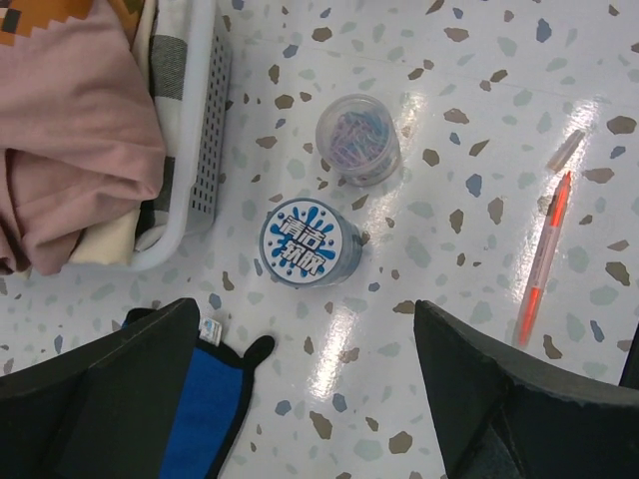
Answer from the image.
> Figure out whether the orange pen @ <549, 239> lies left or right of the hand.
Right for the orange pen @ <549, 239>.
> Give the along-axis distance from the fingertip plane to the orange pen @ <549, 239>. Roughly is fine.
5 inches from the fingertips.
